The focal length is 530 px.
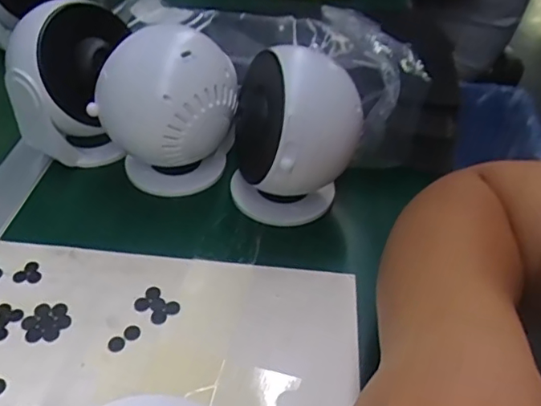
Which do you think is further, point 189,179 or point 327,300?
point 189,179

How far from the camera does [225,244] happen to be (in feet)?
1.321

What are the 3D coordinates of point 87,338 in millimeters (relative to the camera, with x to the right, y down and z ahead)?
(-115, 86, 335)

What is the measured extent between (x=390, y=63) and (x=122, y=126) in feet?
0.698

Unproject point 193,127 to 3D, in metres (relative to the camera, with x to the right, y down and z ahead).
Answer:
(-0.056, -0.055, 0.386)

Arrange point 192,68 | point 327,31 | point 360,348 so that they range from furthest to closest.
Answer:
point 327,31
point 192,68
point 360,348

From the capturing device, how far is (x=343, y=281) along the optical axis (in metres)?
0.381

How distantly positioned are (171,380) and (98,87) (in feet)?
0.705

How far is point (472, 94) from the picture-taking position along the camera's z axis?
3.057ft

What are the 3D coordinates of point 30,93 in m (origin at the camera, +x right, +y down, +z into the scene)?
(-0.183, -0.083, 0.404)

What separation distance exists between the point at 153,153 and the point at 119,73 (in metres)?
0.062

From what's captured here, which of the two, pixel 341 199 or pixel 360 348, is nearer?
pixel 360 348

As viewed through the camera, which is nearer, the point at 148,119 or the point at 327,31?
the point at 148,119

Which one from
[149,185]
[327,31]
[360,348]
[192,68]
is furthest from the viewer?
[327,31]

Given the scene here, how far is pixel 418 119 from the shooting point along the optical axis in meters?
0.447

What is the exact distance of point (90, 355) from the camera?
12.84 inches

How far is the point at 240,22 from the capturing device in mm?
576

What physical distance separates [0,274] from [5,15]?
337mm

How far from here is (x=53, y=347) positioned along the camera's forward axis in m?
0.330

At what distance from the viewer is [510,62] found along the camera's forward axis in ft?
4.165

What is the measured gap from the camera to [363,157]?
45.2 centimetres

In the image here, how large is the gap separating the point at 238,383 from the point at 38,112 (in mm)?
264

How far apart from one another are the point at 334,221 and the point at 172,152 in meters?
0.146
